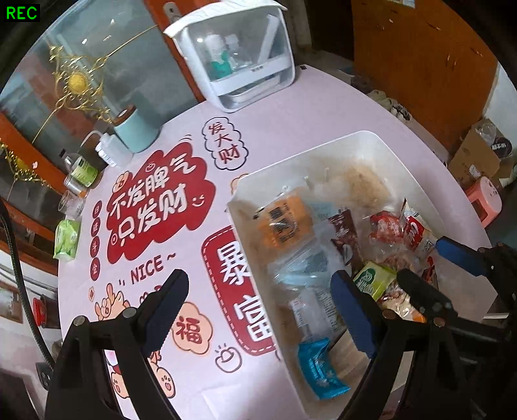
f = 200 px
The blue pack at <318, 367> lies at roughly 0.15 m from the camera.
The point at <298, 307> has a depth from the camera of 0.21 m.
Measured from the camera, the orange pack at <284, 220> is 0.25 m away.
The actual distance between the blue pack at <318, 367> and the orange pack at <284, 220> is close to 0.18 m.
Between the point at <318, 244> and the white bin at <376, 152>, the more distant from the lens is the white bin at <376, 152>.
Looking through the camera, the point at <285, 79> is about 0.46 m away.
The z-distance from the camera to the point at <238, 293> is 0.29 m.
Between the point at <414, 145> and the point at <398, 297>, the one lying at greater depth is the point at <414, 145>.
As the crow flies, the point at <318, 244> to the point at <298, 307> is 0.08 m.
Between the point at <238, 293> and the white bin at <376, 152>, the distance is 0.31 m.
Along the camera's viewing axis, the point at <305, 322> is 0.20 m out.
